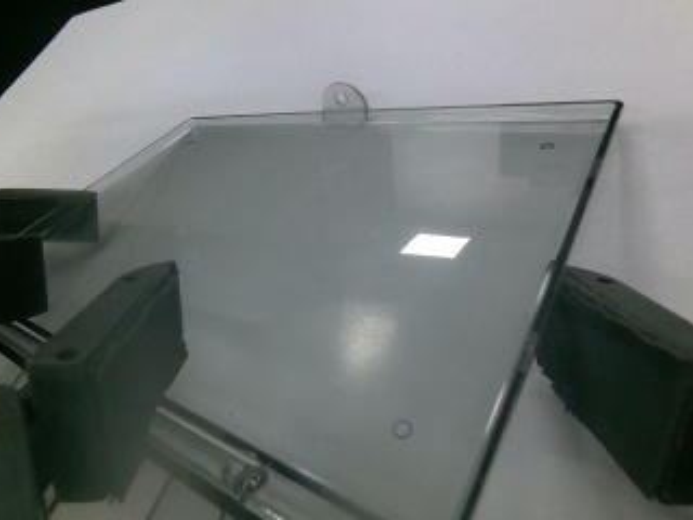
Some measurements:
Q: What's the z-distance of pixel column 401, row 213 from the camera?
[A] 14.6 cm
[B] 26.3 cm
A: A
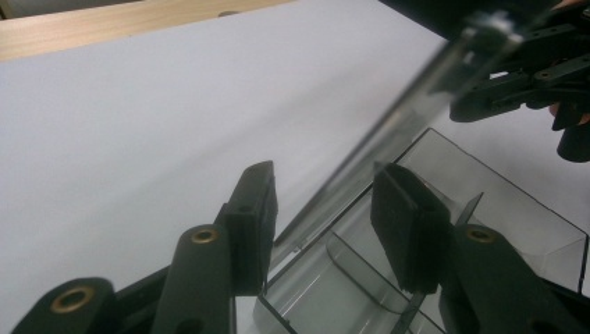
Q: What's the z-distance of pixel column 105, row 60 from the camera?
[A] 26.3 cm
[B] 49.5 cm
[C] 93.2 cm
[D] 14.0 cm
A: A
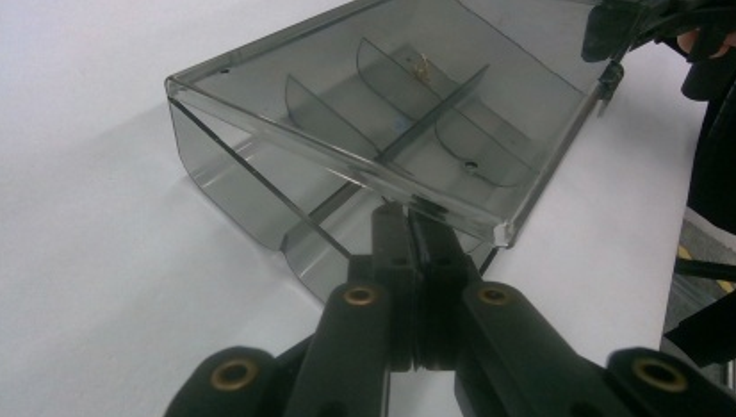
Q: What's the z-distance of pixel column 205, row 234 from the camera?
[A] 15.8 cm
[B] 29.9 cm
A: A
